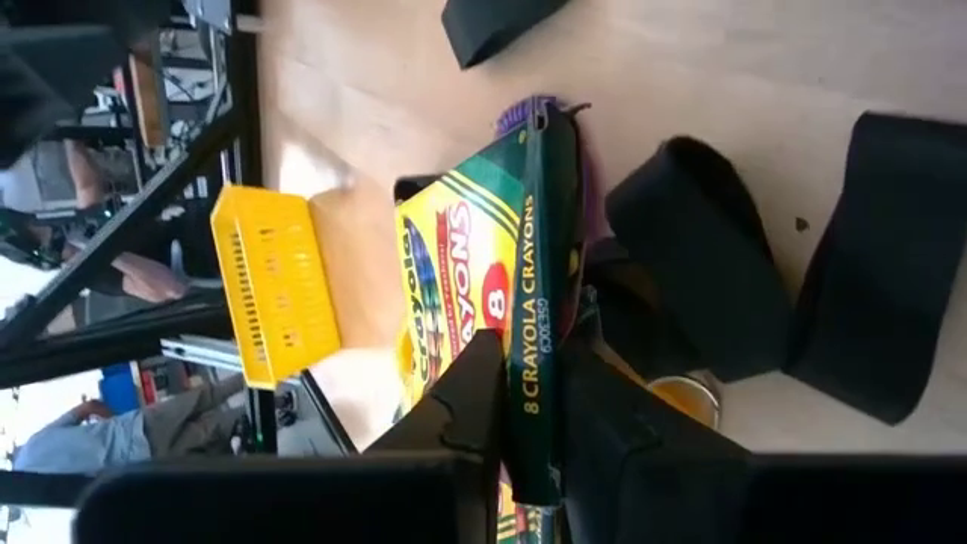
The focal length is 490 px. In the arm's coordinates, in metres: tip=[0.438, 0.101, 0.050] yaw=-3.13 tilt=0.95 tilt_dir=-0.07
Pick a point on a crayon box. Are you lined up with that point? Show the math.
Crayon box: at (520, 287)
Where the gripper would land if lowered vertically: (663, 306)
Offset right in the image: about 0.009 m (measured parallel to the ground, though from here the point appears left of the landing spot)
Offset up in the image: about 0.020 m
Image right, in the arm's axes = (cos(yaw), sin(yaw)) = (cos(-3.13), sin(-3.13)) = (-1.000, -0.012)
Image up, in the arm's axes = (-sin(yaw), cos(yaw)) = (0.012, -1.000)
Move = offset right * image right + offset up * image up = 0.009 * (-1.000, -0.012) + 0.020 * (0.012, -1.000) = (-0.009, -0.020) m
Target = tip + move = (0.438, 0.101) + (-0.009, -0.020) = (0.429, 0.081) m
Length of the move = sqrt((-0.009)^2 + (-0.020)^2) = 0.022 m
Lined up (within 0.02 m)? 0.022 >= 0.02, so no
